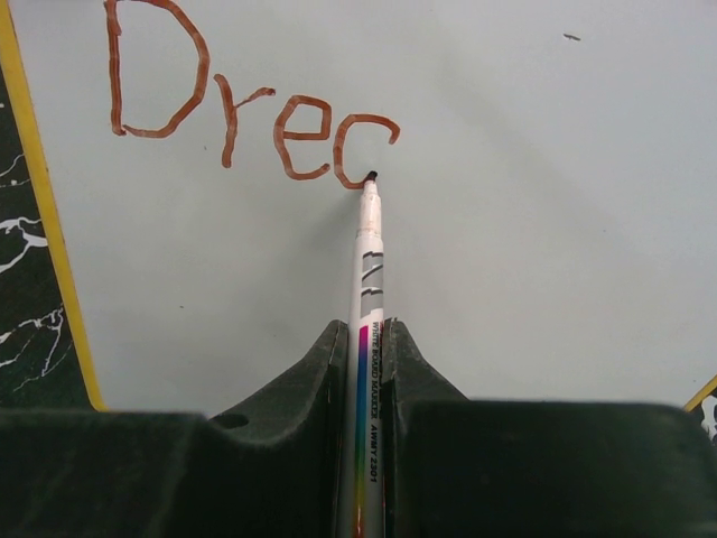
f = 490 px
How much distance separates the camera from the surface at <21, 231>? Reply in plain English.
Maybe 319 millimetres.

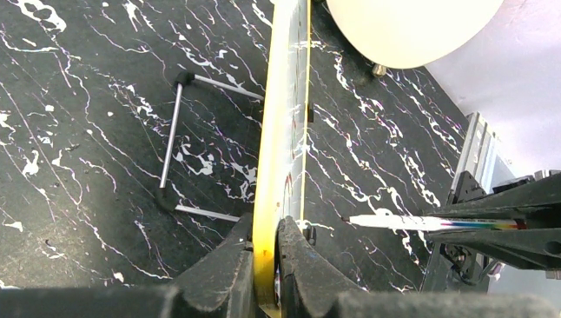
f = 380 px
How much distance separates the camera from the surface at <141, 15>? Reply in plain English.
Maybe 404 millimetres.

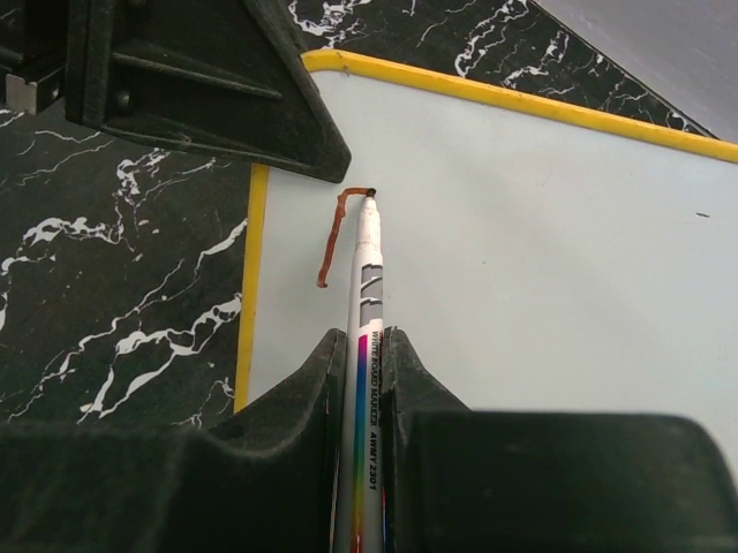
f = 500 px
How much distance separates the camera from the surface at <694, 351>? Reply in plain English.
Maybe 229 millimetres.

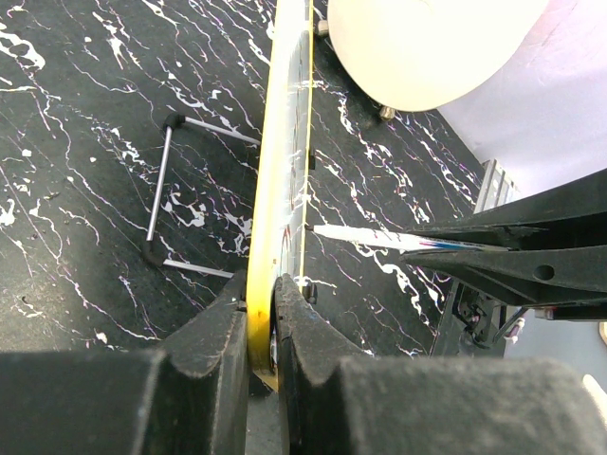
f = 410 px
How much distance separates the camera from the surface at <265, 185>? Reply in plain English.
Maybe 120 millimetres.

